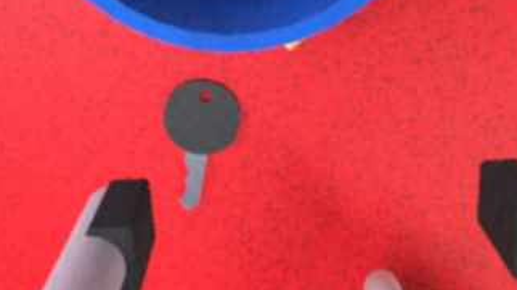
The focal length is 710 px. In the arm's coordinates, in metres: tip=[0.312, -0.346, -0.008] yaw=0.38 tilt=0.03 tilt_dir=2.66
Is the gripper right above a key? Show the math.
Key: at (201, 127)
Going straight down, the gripper lands at: (302, 110)
Gap right in the picture ≈ -0.034 m
Gap up in the picture ≈ -0.004 m
Picture right, in the arm's axes = (cos(yaw), sin(yaw)) = (cos(0.38), sin(0.38)) = (0.929, 0.371)
Picture up, in the arm's axes = (-sin(yaw), cos(yaw)) = (-0.371, 0.929)
Move = gap right × picture right + gap up × picture up = -0.034 × (0.929, 0.371) + (-0.004) × (-0.371, 0.929) = (-0.030, -0.016) m
Target = tip + move = (0.312, -0.346) + (-0.030, -0.016) = (0.282, -0.362) m
Distance to move = √((-0.030)² + (-0.016)²) = 0.034 m
Lined up (within 0.02 m)? 0.034 ≥ 0.02, so no
